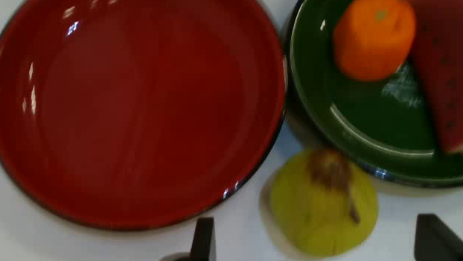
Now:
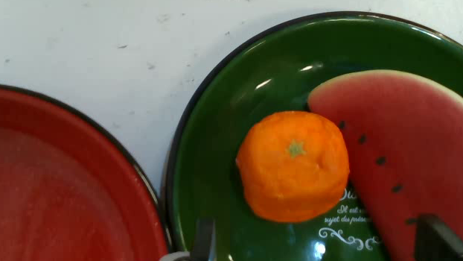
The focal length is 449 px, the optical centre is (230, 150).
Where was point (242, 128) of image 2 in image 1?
[339, 14]
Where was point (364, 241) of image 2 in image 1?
[412, 101]
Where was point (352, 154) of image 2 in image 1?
[416, 38]
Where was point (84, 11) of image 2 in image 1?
out of view
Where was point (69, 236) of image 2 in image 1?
[212, 62]
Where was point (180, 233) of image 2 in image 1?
[292, 62]
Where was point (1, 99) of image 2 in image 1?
out of view
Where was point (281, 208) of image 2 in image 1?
[362, 57]
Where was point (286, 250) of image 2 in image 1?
[357, 97]
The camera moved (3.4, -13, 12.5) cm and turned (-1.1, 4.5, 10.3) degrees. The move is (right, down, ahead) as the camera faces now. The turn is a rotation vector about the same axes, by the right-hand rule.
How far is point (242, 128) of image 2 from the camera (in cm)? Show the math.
Match in image 1: (339, 14)
Lens distortion: small
Corrected for the turn = (339, 14) rotated by (1.1, -4.5, -10.3) degrees = (277, -8)
Parallax in y = -8 − 128 = -136 px
Pixels from centre = -8 − 150 = -158 px
Depth = (focal length × move down − pixels from centre × move ahead) ÷ parallax = (449 × (-13) − (-158) × 12.5) ÷ (-136) = (-5837 − (-1975)) ÷ (-136) = -3862 ÷ (-136) = 28.4 cm
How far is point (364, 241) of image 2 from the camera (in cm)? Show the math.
Match in image 1: (412, 101)
Lens distortion: small
Corrected for the turn = (412, 101) rotated by (1.1, -4.5, -10.3) degrees = (361, 66)
Parallax in y = 66 − 241 = -175 px
Pixels from centre = 66 − 150 = -84 px
Depth = (focal length × move down − pixels from centre × move ahead) ÷ parallax = (449 × (-13) − (-84) × 12.5) ÷ (-175) = (-5837 − (-1050)) ÷ (-175) = -4787 ÷ (-175) = 27.4 cm
